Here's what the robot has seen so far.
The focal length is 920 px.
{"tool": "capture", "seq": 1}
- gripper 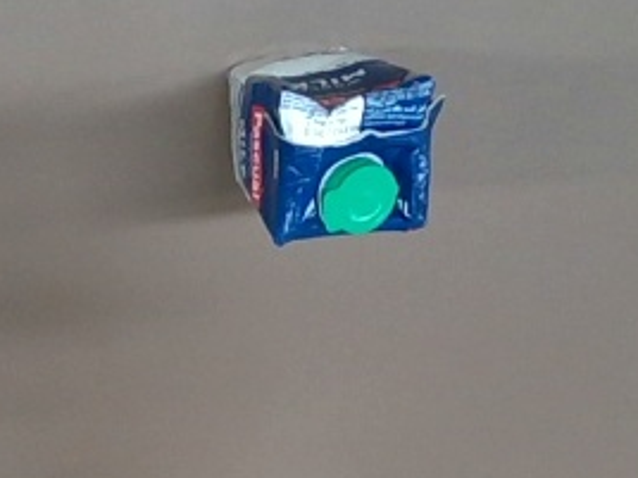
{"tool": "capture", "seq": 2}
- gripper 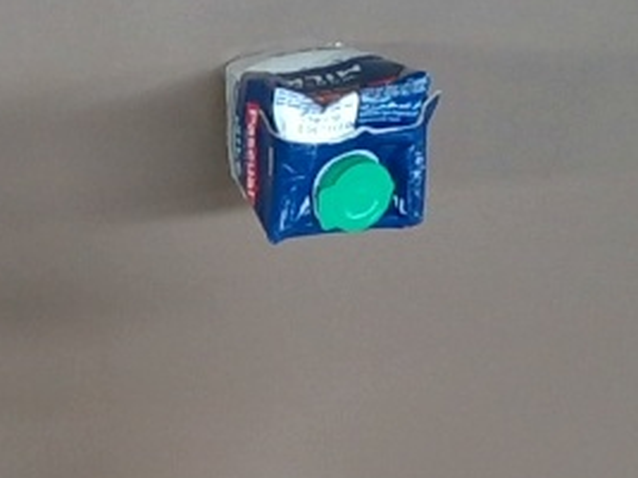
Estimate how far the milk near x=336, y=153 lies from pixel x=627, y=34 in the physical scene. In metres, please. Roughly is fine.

Approx. 0.29 m.

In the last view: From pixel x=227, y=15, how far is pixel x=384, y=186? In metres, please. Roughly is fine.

Approx. 0.21 m.

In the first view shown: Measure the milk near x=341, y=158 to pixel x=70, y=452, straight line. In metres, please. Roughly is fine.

Approx. 0.34 m.

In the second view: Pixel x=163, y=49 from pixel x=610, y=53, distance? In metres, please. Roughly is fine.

Approx. 0.27 m.

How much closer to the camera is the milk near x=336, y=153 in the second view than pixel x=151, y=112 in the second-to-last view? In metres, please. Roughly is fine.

0.18 m.

